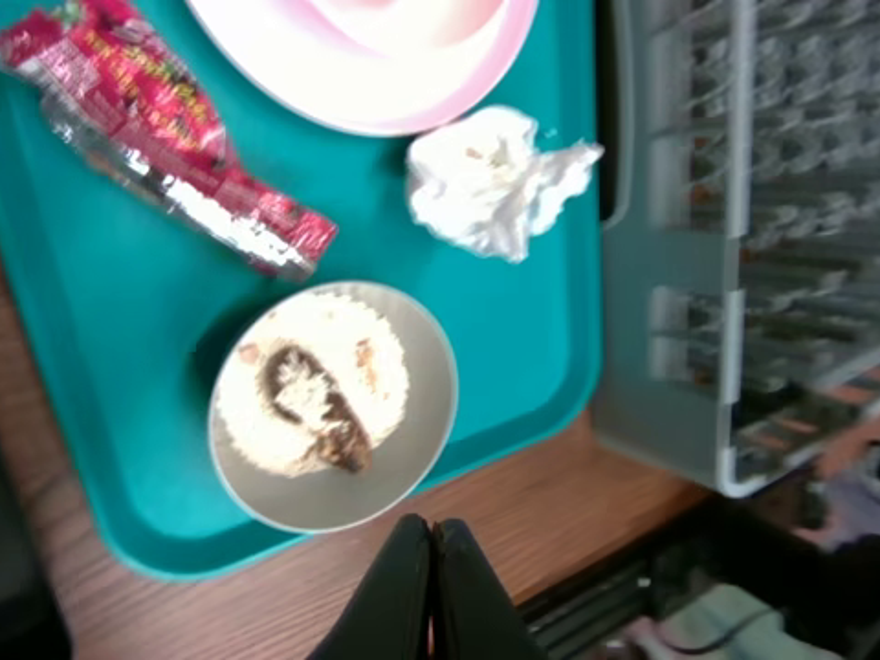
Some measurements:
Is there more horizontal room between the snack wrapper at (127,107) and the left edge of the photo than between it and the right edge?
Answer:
no
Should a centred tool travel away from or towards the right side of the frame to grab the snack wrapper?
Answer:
away from
